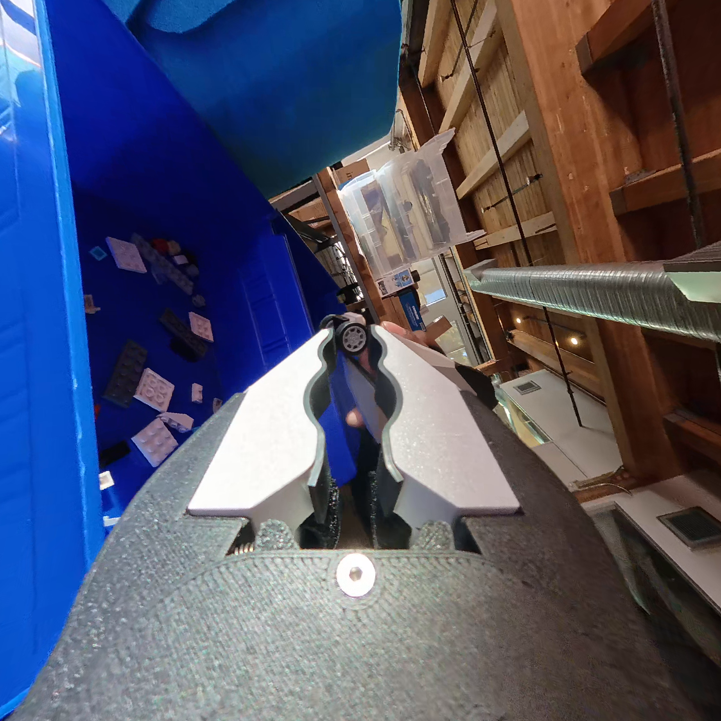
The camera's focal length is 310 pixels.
[request] camera to the spot at x=328, y=630 distance pls
Measure in metres. Leave out the unit.
[reply] 0.044
[request] Which is nearer to the camera, would you say: the spot at x=130, y=268 or the spot at x=654, y=613?
[reply] spot at x=130, y=268
[request] the camera and the spot at x=717, y=246 more than 0.9 m apart?
[reply] Yep.
[request] If you measured from the camera, would the spot at x=165, y=136 or the spot at x=31, y=600 be closer?
[reply] spot at x=31, y=600
